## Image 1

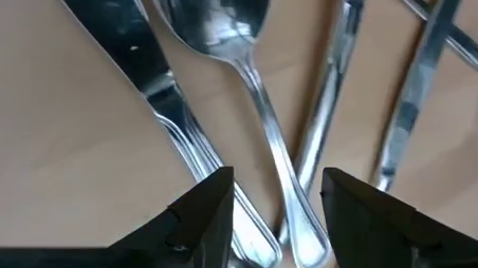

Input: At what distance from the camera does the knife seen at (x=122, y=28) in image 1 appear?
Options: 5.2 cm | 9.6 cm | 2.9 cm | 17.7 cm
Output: 9.6 cm
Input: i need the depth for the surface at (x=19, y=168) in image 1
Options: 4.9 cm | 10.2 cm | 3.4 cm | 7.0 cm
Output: 10.2 cm
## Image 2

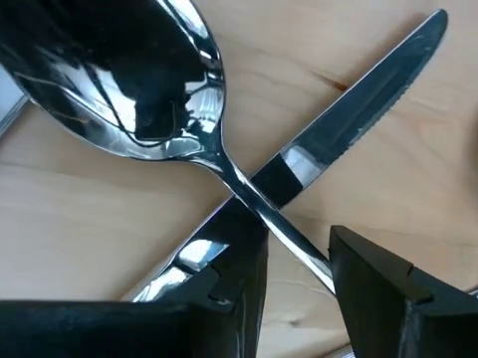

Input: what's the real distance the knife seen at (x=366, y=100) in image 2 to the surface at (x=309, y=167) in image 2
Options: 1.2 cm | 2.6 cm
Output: 2.6 cm
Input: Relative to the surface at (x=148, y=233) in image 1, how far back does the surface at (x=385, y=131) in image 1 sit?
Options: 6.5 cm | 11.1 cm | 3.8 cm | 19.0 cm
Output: 11.1 cm
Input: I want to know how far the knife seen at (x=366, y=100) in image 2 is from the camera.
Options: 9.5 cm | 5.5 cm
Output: 9.5 cm
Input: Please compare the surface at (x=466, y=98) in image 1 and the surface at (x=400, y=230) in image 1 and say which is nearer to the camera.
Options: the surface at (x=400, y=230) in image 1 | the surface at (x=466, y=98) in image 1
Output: the surface at (x=400, y=230) in image 1
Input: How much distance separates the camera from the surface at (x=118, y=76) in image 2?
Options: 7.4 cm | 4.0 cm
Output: 7.4 cm
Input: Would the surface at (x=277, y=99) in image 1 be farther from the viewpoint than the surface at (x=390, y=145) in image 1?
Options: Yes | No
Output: No
